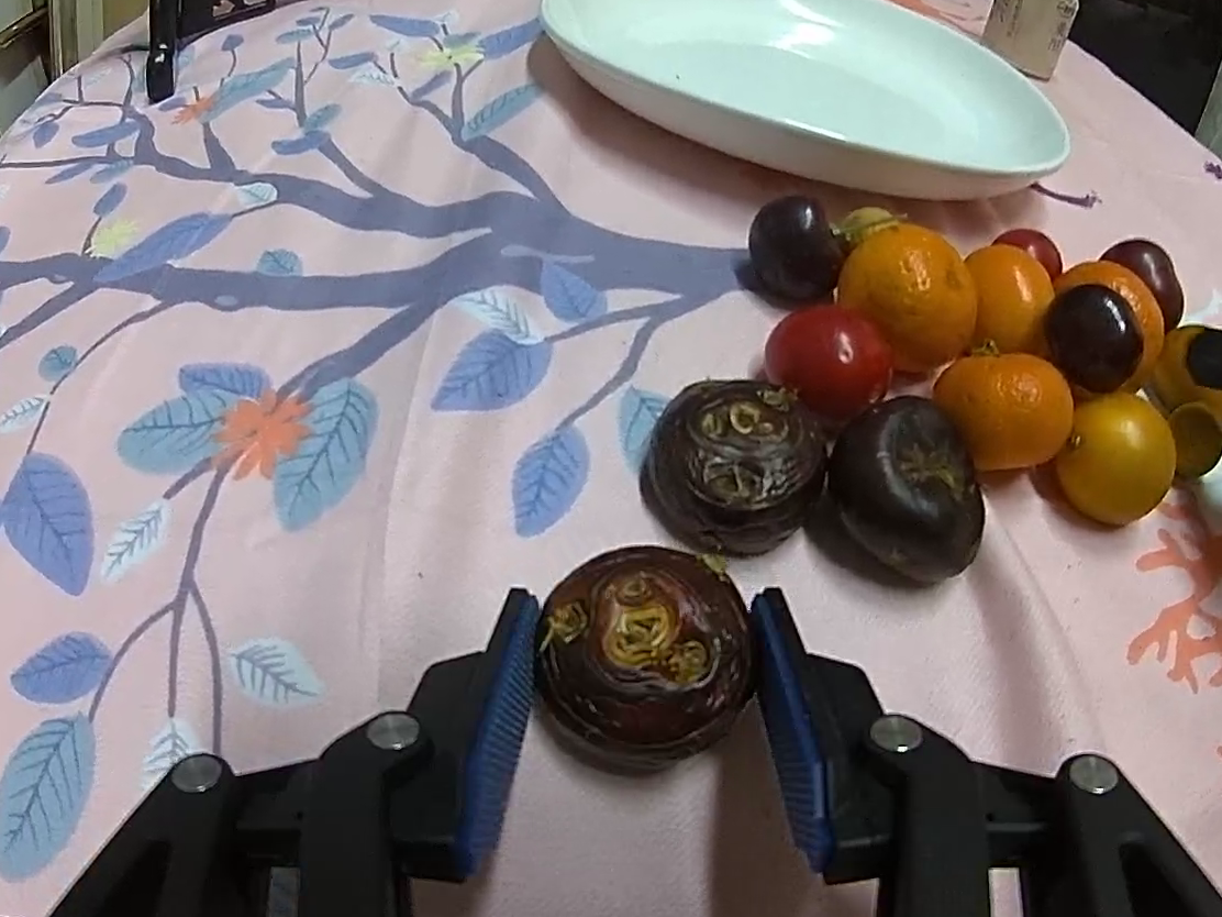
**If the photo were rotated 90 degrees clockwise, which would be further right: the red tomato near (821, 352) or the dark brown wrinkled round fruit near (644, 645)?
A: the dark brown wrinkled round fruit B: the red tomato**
B

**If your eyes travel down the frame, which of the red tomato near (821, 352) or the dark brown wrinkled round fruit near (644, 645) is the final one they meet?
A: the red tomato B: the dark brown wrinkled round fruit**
B

